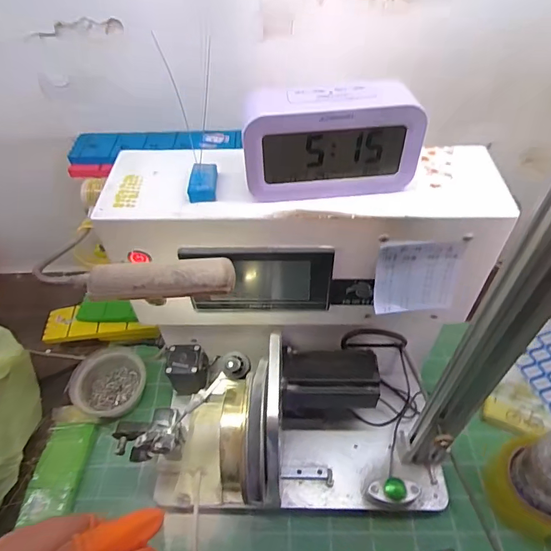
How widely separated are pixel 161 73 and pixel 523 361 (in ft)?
2.09

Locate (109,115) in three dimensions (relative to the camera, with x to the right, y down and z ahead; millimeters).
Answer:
(-237, -227, 601)

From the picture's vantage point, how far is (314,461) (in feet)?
1.72

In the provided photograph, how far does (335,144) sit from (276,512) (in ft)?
1.43

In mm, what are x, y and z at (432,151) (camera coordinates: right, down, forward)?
(147, -116, 395)

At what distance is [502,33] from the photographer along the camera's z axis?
47.2 cm

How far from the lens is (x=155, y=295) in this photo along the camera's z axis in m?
0.28

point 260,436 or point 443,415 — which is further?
point 443,415

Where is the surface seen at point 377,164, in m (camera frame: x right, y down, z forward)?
(0.081, -0.088, 0.337)

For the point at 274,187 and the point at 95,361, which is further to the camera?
the point at 95,361

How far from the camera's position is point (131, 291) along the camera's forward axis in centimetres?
27.1

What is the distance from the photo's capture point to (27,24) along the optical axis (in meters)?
0.75

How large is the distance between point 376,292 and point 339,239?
2.75 inches

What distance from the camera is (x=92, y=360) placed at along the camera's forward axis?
0.61 metres

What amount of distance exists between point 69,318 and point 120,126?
1.034 feet

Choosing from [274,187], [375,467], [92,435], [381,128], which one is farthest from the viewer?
[92,435]

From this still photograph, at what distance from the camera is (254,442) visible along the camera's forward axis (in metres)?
0.37

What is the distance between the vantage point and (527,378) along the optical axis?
594 millimetres

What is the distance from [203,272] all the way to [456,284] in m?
0.24

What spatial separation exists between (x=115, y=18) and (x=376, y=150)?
0.36 metres

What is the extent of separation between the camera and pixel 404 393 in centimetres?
57.5

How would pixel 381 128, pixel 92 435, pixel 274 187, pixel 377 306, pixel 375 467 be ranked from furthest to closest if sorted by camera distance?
pixel 92 435 > pixel 375 467 > pixel 377 306 > pixel 274 187 > pixel 381 128

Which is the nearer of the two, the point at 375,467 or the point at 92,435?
the point at 375,467
